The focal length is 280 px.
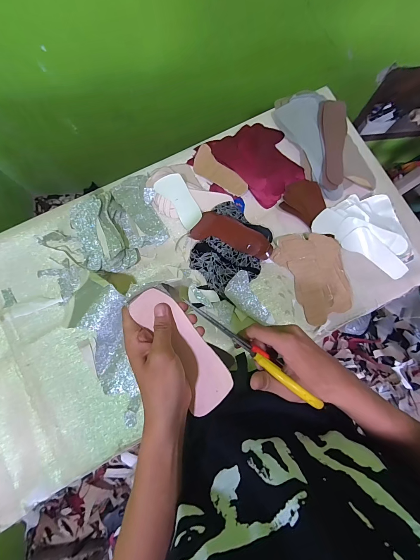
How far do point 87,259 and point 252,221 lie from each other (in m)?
0.432

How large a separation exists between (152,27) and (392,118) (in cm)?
105.5

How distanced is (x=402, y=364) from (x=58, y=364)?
1503 millimetres

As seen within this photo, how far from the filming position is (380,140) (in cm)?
137.9

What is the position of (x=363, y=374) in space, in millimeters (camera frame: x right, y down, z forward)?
(764, 469, 1371)

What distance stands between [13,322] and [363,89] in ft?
4.509

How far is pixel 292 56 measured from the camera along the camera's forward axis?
2.932 ft

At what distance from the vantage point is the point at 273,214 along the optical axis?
2.380 feet

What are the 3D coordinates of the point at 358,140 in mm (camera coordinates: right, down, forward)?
(403, -379, 750)

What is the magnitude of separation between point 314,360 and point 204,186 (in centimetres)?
54.8

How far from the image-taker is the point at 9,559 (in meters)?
1.054

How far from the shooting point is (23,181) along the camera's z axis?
1384 millimetres

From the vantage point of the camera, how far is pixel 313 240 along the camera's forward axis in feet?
2.212

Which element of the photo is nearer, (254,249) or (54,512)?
(254,249)

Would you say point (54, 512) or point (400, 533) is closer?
point (400, 533)

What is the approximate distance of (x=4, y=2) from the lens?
68.0 centimetres

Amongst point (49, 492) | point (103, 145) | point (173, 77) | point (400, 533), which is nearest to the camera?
point (400, 533)

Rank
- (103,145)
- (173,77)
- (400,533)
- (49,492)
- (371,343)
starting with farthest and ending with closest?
(371,343) > (103,145) > (173,77) > (49,492) > (400,533)

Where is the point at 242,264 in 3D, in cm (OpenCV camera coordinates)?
(8.0, -3.9, 68.0)

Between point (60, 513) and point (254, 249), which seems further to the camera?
point (60, 513)

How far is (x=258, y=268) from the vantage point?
685 mm

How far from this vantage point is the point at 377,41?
90.4 centimetres

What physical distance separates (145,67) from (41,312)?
804 millimetres
